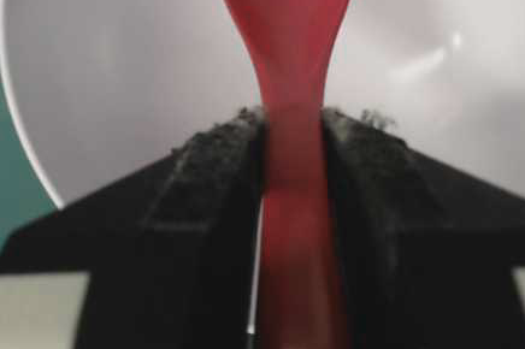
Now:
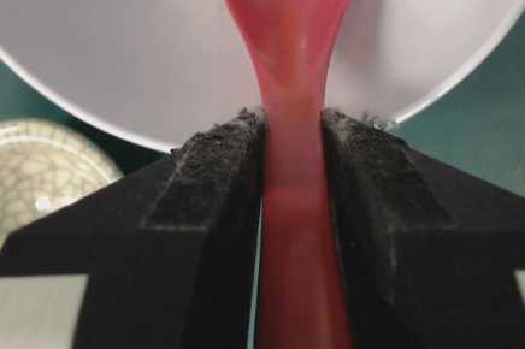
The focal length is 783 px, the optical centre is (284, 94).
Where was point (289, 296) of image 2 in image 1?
moved
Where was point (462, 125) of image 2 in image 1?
hidden
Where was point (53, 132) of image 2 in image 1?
hidden
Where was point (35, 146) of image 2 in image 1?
hidden
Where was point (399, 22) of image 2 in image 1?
hidden
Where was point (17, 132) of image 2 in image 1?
hidden
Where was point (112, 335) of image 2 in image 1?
on the gripper
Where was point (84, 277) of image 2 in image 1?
on the gripper
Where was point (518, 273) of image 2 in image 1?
on the gripper
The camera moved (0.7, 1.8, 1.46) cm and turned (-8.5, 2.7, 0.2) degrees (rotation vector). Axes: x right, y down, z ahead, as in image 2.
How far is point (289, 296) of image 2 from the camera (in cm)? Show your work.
Match in image 1: it moved, so can't triangulate
Depth by eye ≈ 13.6 cm
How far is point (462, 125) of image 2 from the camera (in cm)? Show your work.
Match in image 1: hidden, so can't triangulate
Depth by eye ≈ 26.0 cm
